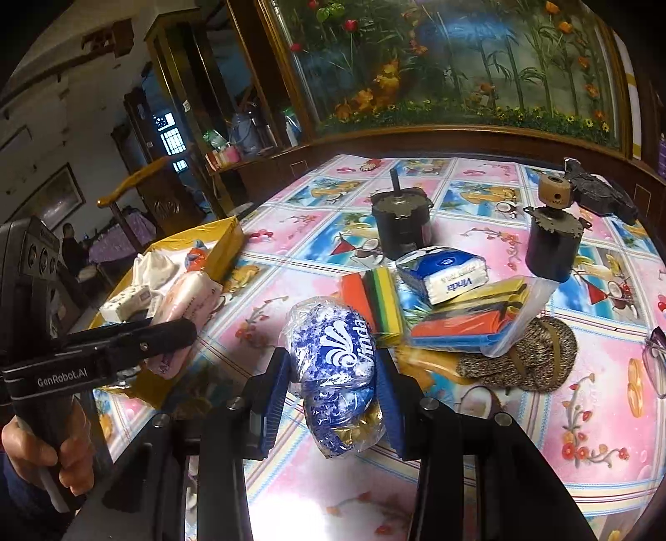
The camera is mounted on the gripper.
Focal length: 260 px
Pick the nearer of the chair at (166, 202) and the yellow-rimmed tray at (227, 237). Reply in plain English.
The yellow-rimmed tray, I think.
From the camera, how far is the pink pack at (187, 304) in cm? Reply in plain English.
About 15.2 centimeters from the camera.
depth of the spot at pixel (346, 213)
I need it in cm. Reply in plain English.
About 39.6 centimeters.
Along the viewing direction, how far away is the spot at pixel (534, 380) in cm? Reply in plain English.
Around 11.3 centimeters.
Which one is less deep in the scene, the spot at pixel (385, 254) or the spot at pixel (165, 326)? Reply in plain English.
Looks like the spot at pixel (165, 326).
camera to the spot at pixel (384, 254) distance pls
I need it in cm. Reply in plain English.
It's roughly 27.9 centimeters from the lens.
i need the depth for the spot at pixel (354, 110)
I need it in cm. Reply in plain English.
It's roughly 116.7 centimeters from the lens.
Compute the norm of the vector from the spot at pixel (124, 172) to the chair at (166, 202). I need it in cm. Reply in plain English.
Straight line: 421.8 centimeters.
